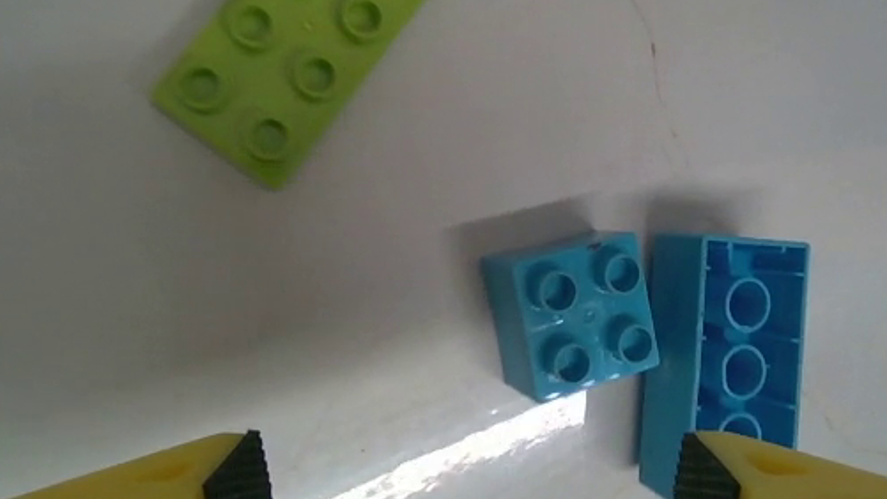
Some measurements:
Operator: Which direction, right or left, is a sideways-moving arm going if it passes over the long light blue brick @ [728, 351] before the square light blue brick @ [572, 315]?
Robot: Left.
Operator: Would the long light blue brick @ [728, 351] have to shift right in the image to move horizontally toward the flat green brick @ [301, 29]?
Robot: No.
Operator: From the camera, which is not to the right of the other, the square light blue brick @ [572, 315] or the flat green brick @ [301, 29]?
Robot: The flat green brick.
